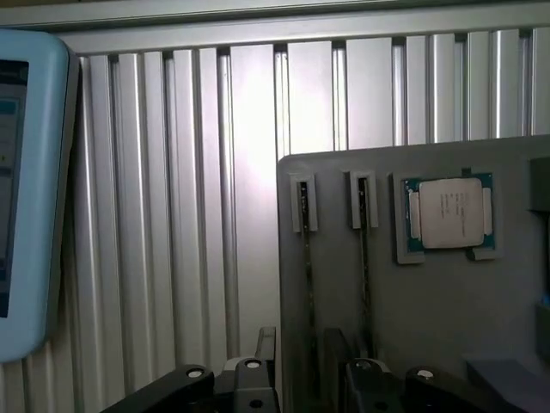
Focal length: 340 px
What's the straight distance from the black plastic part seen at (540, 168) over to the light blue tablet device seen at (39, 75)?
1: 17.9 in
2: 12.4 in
2
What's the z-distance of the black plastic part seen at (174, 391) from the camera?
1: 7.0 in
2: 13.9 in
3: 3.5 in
3
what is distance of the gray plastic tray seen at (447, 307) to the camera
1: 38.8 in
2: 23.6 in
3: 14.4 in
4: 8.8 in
4
